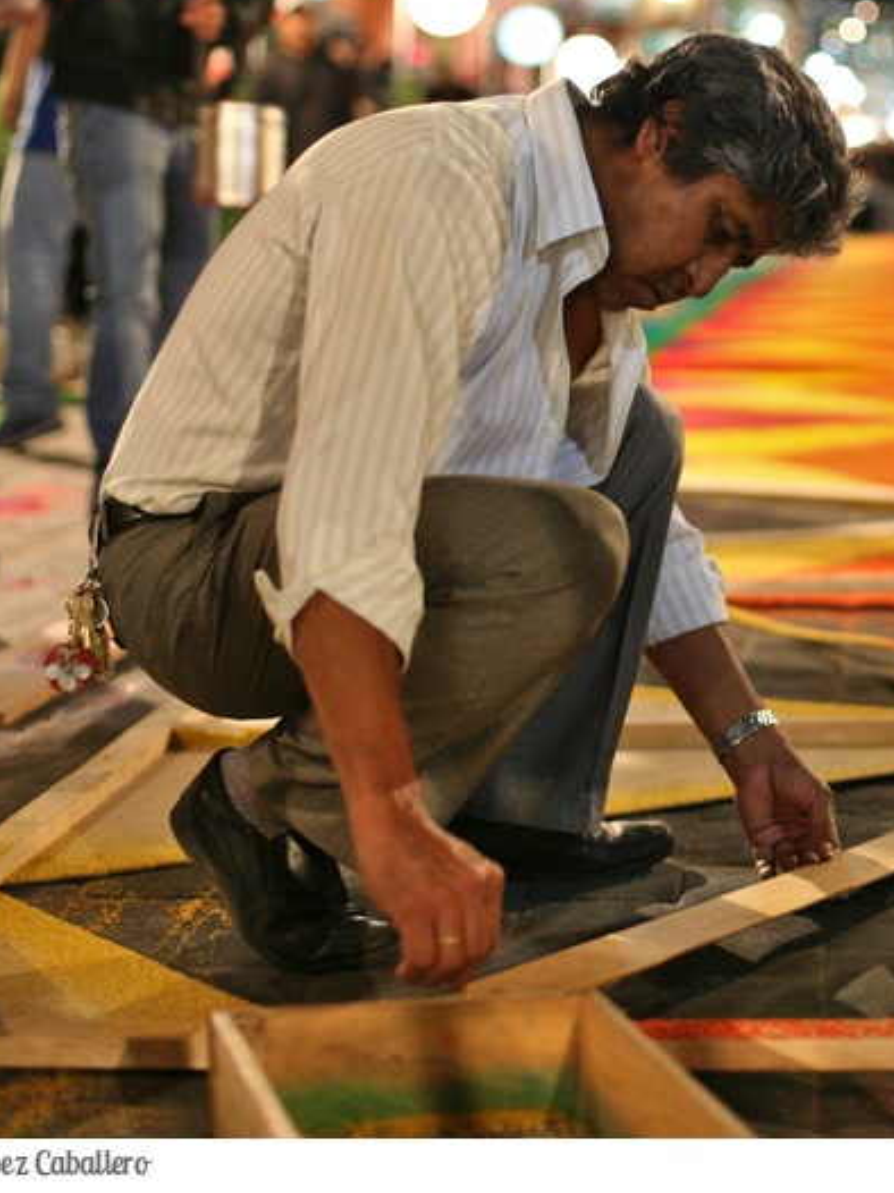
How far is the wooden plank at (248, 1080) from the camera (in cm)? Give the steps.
Endpoints: (216, 1012), (284, 1139)
Physical size ≈ 12.9 cm
Size in pixels = √((284 - 216)² + (1139 - 1012)²) = 144 px
Focal length ≈ 2210 px
Distance = focal length × physical size / size in pixels = 2210 × 12.9 / 144 = 198.0 cm
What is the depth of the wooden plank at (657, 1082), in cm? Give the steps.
Endpoints: (588, 995), (749, 1139)
Physical size ≈ 20.1 cm
Size in pixels = √((749 - 588)² + (1139 - 995)²) = 216 px
Distance = focal length × physical size / size in pixels = 2210 × 20.1 / 216 = 205.7 cm
